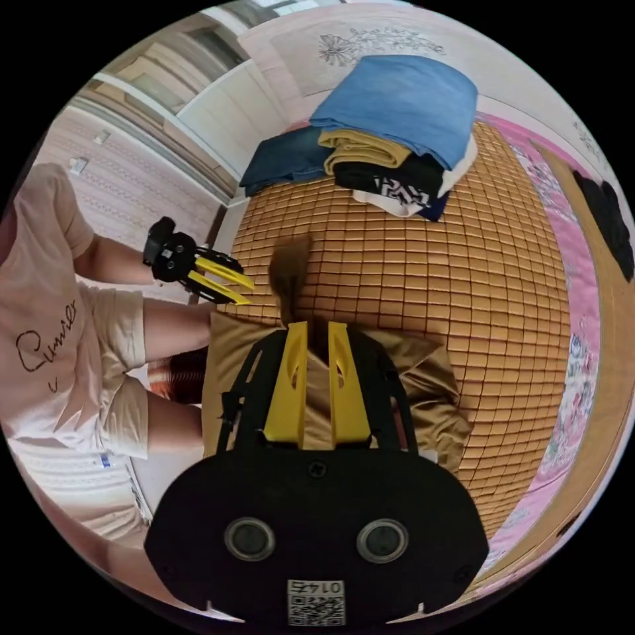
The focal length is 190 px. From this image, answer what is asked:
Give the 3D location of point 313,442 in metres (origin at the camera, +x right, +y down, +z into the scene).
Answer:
(-0.011, 0.222, 0.305)

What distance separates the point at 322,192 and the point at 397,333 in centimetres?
34.6

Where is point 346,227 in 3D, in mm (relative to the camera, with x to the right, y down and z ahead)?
(55, -188, 333)

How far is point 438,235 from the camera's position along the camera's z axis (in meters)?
0.269

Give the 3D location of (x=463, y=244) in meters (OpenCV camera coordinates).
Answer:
(0.257, -0.141, 0.253)

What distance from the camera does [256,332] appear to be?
1.237 feet

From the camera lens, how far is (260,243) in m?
0.404

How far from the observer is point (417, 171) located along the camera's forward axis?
7.89 inches

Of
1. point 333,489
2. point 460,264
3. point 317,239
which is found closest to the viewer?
point 333,489

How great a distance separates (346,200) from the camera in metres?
0.340

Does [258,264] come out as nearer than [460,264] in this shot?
No

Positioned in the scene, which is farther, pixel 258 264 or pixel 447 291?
pixel 258 264

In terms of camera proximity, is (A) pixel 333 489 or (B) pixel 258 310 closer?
(A) pixel 333 489

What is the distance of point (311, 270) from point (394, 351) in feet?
0.691

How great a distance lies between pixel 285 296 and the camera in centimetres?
35.4

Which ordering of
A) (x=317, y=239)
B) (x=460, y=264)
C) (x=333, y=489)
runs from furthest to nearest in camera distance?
(x=317, y=239) → (x=460, y=264) → (x=333, y=489)

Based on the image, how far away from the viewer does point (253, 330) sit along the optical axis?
38.2 centimetres

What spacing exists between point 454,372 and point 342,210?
0.365 m

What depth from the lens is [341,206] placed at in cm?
34.1

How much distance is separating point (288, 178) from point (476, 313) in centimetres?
48.7

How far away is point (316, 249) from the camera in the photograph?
0.349 metres

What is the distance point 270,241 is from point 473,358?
465 millimetres

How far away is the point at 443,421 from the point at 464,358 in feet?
0.339
